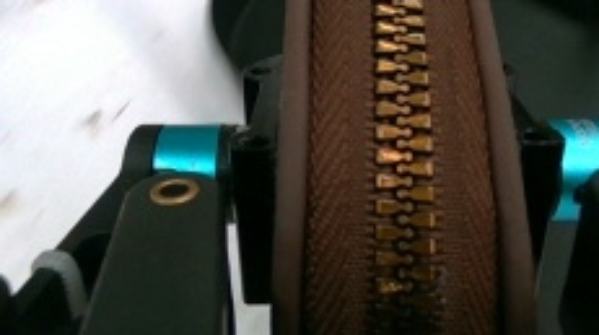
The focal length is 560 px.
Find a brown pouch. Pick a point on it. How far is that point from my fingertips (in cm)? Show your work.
Where the fingertips would meet: pixel (372, 175), depth ~ 11.2 cm
Brown pouch: pixel (403, 268), depth ~ 7.2 cm
Forward = object depth - fingertip depth = 7.2 - 11.2 = -4.0 cm
Right of the fingertips ~ 0.1 cm
Down from the fingertips ~ 0.9 cm
Straight-line distance = sqrt(forward**2 + right**2 + down**2) = sqrt((-4.0)**2 + 0.1**2 + 0.9**2) = 4.1 cm
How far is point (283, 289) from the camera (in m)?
0.073
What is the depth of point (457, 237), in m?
0.073
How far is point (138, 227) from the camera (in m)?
0.069
